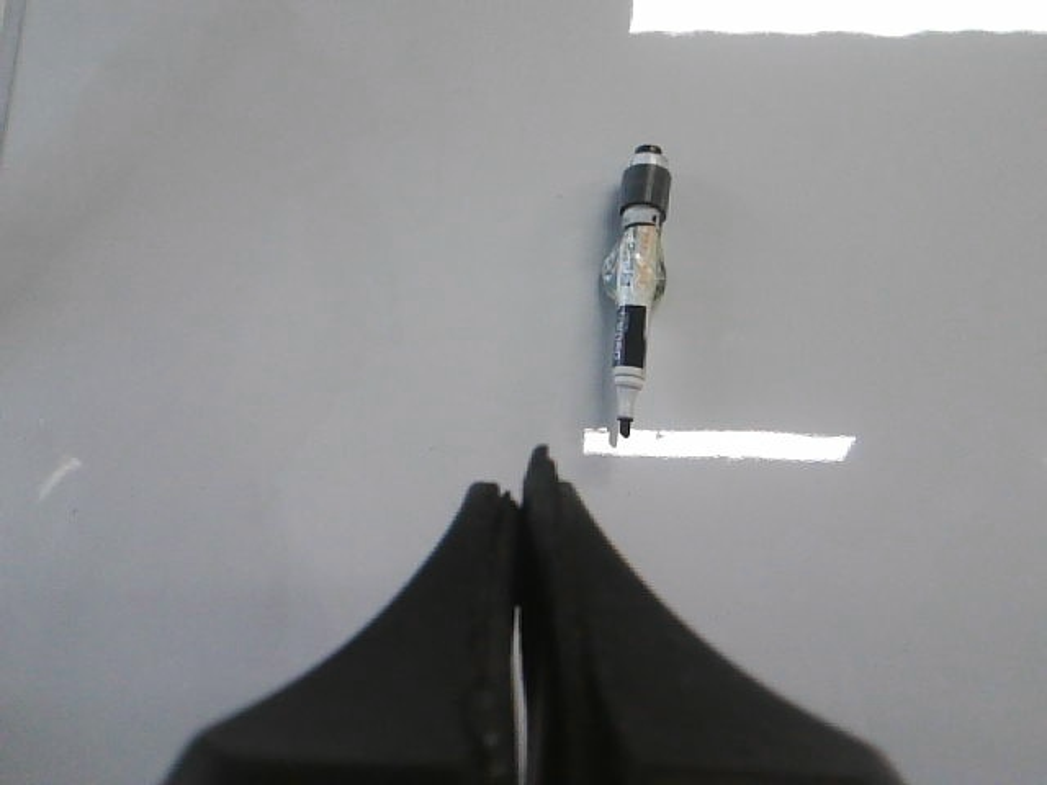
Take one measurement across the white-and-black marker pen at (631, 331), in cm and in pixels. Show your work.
True span ≈ 13.7 cm
Edge pixels: (626, 436), (640, 146)
Apparent span = √((640 - 626)² + (436 - 146)²) = 290 px
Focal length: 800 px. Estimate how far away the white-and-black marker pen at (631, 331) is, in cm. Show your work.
Distance from the camera = focal length · true span / apparent span = 800 · 13.7 / 290 = 37.8 cm
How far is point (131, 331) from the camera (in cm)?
38.4
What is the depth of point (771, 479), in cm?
37.0
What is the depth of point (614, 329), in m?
0.384
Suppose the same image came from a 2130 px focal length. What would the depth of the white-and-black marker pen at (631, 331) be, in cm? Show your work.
Distance from the camera = focal length · true span / apparent span = 2130 · 13.7 / 290 = 100.6 cm
